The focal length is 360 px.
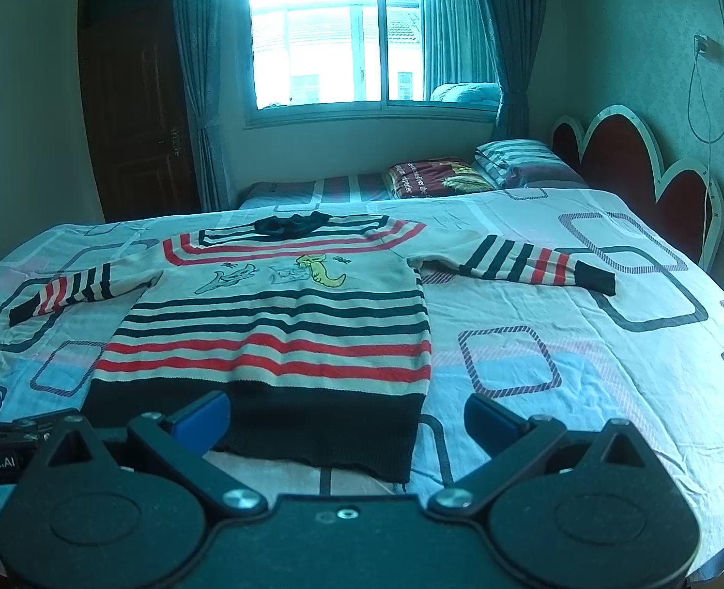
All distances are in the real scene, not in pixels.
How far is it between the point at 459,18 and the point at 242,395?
3.602 meters

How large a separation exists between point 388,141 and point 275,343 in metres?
1.943

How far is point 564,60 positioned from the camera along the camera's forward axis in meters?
1.666

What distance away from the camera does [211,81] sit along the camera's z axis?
64.72 inches

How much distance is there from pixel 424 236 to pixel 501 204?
27.7 cm

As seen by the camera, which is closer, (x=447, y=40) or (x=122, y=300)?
(x=122, y=300)

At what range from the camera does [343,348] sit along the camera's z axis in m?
0.401

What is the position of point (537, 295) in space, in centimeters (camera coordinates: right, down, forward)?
(25.3, 0.0, 47.9)

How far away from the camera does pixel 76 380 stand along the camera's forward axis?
1.143 feet

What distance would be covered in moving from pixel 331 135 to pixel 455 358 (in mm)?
1938

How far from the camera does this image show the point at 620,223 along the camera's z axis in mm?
679

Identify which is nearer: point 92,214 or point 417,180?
point 417,180

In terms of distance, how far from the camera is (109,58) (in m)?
1.503

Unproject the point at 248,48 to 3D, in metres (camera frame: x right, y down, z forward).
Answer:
(-0.649, -1.458, 1.691)

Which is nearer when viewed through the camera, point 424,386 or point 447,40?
point 424,386

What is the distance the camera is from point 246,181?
2068 millimetres

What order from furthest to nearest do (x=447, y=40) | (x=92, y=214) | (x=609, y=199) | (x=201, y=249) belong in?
(x=447, y=40)
(x=92, y=214)
(x=609, y=199)
(x=201, y=249)

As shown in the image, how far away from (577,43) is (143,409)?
8.317 ft

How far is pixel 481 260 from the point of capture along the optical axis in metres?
0.562

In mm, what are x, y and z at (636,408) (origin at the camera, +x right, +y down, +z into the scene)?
(299, 118, 294)

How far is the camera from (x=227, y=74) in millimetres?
1728

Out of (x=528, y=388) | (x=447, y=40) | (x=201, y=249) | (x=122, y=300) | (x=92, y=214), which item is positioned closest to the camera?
(x=528, y=388)

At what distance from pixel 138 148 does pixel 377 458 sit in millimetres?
2387
